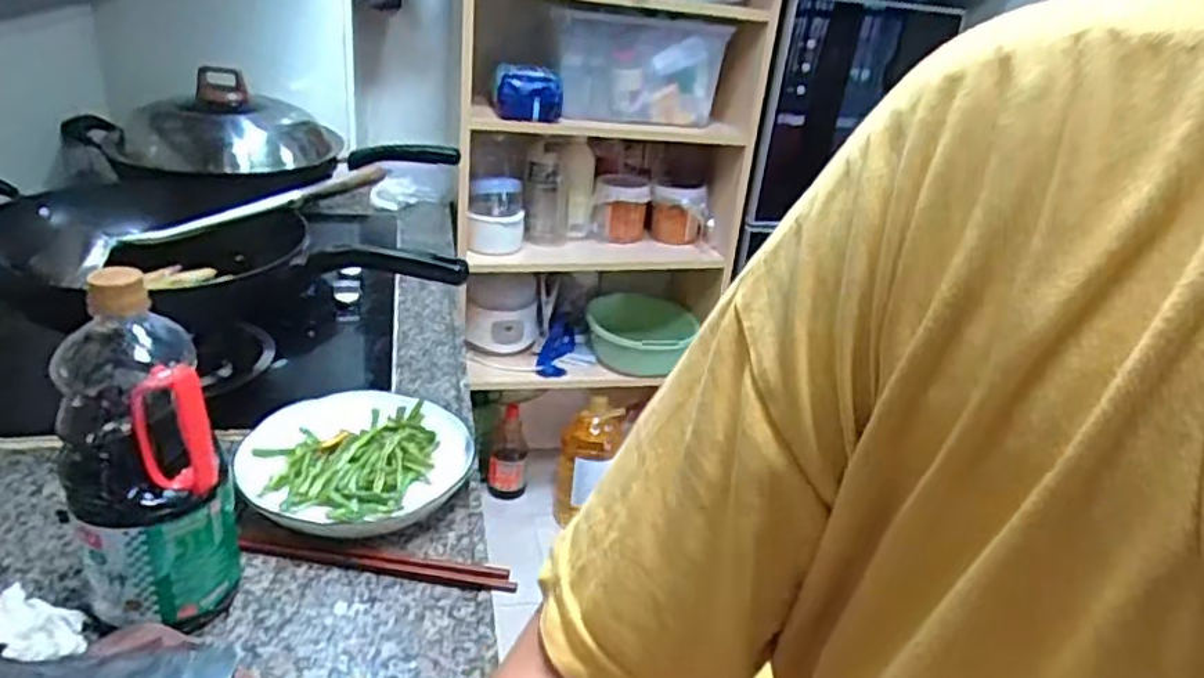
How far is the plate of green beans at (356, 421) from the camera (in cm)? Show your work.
Edges: (232, 460), (473, 460)
True span ~ 24.4 cm
Span in the image = 473 - 232 = 241 px
Focal length ~ 790 px
Distance from the camera = focal length * true span / span in the image = 790 * 24.4 / 241 = 80.0 cm
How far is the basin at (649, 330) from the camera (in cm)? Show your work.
Edges: (587, 325), (700, 325)
True span ~ 28.3 cm
Span in the image = 700 - 587 = 113 px
Distance from the camera = focal length * true span / span in the image = 790 * 28.3 / 113 = 197.8 cm
